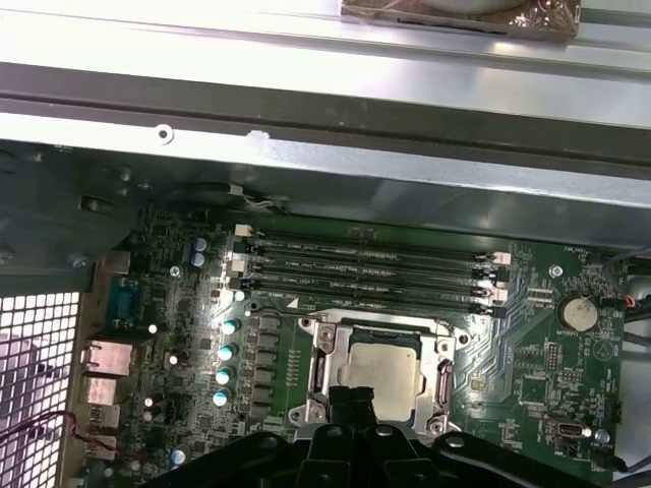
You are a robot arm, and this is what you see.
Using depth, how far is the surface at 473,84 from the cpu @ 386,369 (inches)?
about 8 in
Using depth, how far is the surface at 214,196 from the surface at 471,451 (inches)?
about 7 in
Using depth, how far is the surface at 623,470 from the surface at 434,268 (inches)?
about 6 in
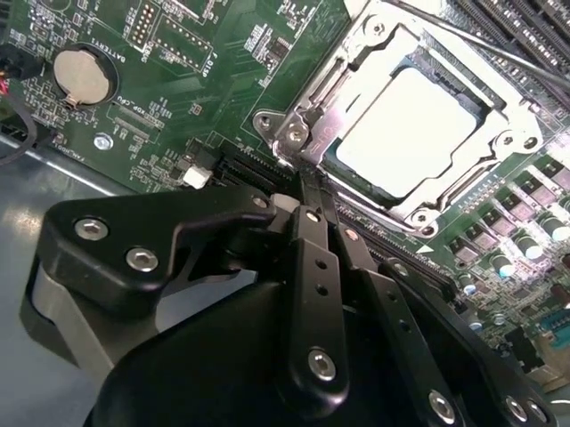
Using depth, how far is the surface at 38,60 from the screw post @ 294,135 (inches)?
about 4 in
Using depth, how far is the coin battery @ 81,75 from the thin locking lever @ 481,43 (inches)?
about 6 in
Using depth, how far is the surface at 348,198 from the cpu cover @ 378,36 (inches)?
about 3 in
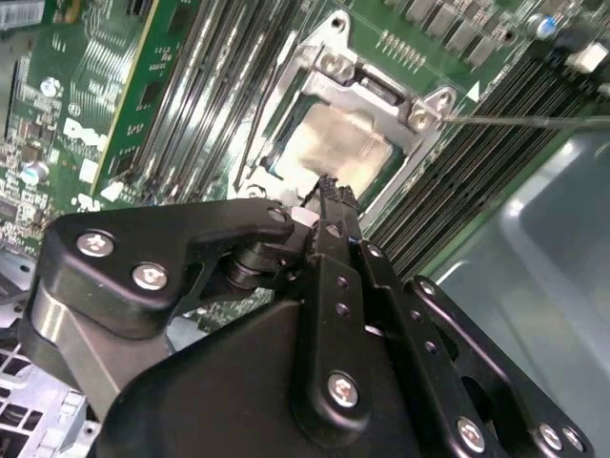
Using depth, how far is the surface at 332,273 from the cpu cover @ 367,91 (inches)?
about 4 in
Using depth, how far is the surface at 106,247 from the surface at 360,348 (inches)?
about 2 in
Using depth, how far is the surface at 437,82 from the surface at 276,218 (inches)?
about 4 in
